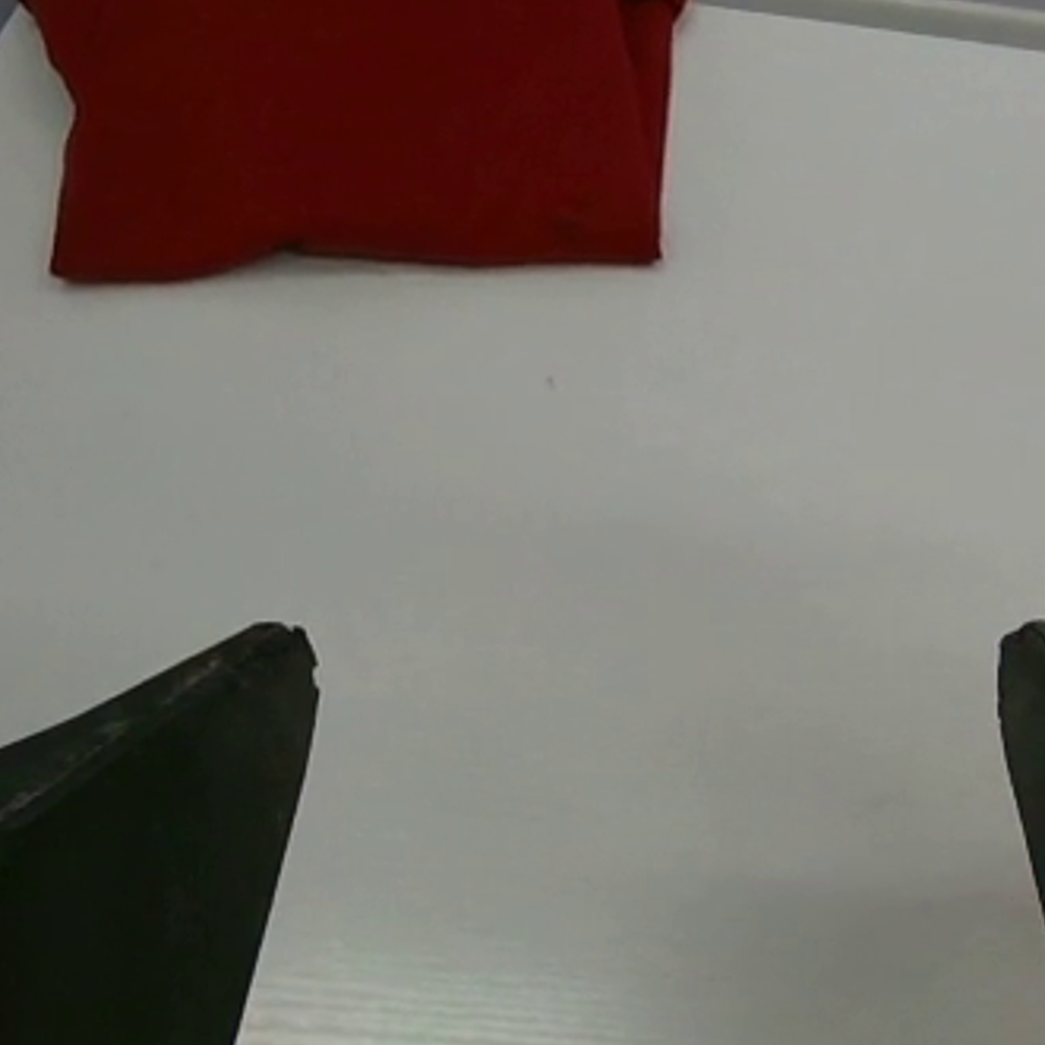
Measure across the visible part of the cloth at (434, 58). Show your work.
Real span ≈ 25.8 cm
Opposite edges: (57, 71), (666, 51)
Apparent span = sqrt((666 - 57)^2 + (71 - 51)^2) = 609 px
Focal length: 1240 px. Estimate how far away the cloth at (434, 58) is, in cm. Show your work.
Distance from the camera = focal length * real span / apparent span = 1240 * 25.8 / 609 = 52.5 cm
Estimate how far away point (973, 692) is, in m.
0.423
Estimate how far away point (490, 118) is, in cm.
50.8
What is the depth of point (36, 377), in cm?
46.0
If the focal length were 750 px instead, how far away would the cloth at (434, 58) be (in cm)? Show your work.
Distance from the camera = focal length * real span / apparent span = 750 * 25.8 / 609 = 31.8 cm
